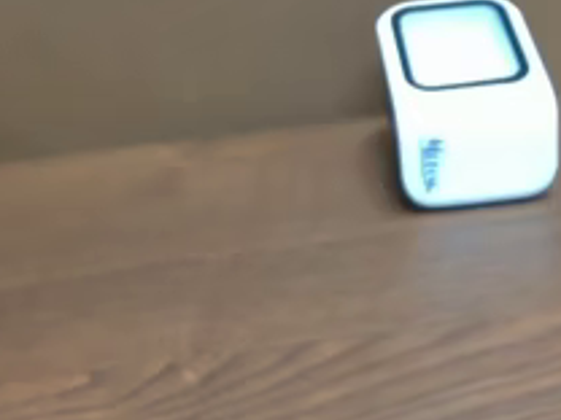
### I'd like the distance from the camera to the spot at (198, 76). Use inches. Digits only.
24.7

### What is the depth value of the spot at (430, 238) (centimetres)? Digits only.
47.5

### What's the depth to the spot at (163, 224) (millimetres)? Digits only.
525

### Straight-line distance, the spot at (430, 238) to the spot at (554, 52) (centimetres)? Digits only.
22.4

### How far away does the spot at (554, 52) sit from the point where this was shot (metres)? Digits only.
0.618

